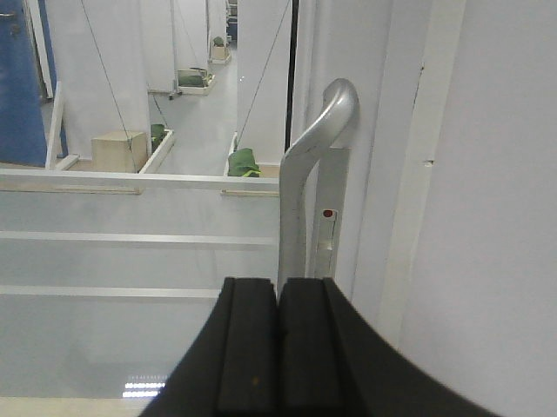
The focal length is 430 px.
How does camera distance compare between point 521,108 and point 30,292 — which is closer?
point 521,108

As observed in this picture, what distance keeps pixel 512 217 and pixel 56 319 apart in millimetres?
473

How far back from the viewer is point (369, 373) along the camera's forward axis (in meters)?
0.075

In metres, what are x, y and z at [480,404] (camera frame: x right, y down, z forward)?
(0.215, 0.223, 0.454)

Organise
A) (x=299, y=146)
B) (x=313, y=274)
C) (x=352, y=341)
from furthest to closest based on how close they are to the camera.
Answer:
1. (x=313, y=274)
2. (x=299, y=146)
3. (x=352, y=341)

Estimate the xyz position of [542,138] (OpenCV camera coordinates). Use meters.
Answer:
(0.210, -0.043, 0.341)

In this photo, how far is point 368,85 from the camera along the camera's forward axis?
0.366 meters

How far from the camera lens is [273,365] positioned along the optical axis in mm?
80

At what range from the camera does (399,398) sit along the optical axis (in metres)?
0.069

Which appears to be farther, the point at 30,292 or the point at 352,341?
the point at 30,292

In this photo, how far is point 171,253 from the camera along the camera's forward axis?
1.450ft

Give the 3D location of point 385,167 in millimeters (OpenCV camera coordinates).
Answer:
(101, -24, 396)

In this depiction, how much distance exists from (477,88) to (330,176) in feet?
0.485

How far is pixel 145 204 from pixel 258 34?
20.8 cm

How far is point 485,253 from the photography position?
0.399m

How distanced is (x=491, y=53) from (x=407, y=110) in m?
0.082

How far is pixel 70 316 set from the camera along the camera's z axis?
473mm

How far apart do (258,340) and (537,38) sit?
0.363m

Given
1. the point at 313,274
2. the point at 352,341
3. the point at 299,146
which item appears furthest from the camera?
the point at 313,274

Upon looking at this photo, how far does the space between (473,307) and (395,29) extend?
27.3 centimetres

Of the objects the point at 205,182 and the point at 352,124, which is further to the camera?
the point at 205,182

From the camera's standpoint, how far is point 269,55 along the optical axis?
42.9cm

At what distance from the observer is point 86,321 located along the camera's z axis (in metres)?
0.475
